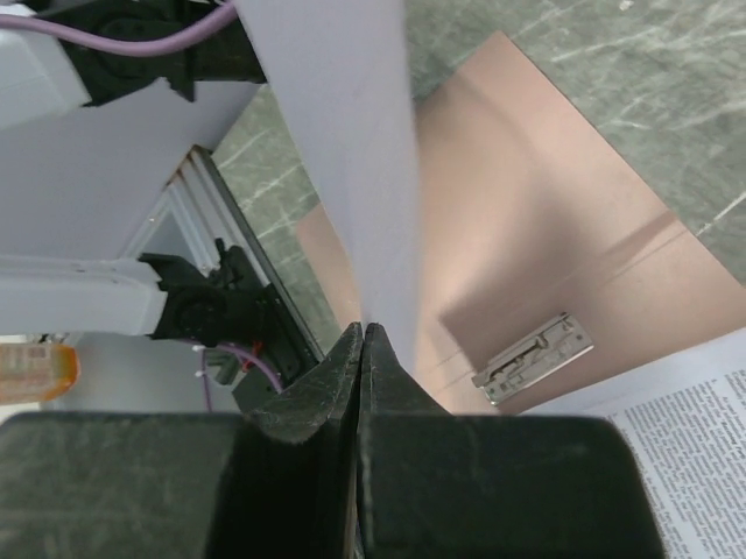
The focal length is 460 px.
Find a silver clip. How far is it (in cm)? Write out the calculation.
Pixel: (561, 340)
Edge pixels: (481, 388), (582, 328)
Apparent size = √((582 − 481)² + (388 − 328)²) = 117 px
Real size ≈ 9.9 cm
Distance from the camera = focal length × real size / apparent size = 460 × 9.9 / 117 = 38.9 cm
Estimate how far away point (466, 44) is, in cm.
45.8
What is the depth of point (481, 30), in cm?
45.1
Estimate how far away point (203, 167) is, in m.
0.669
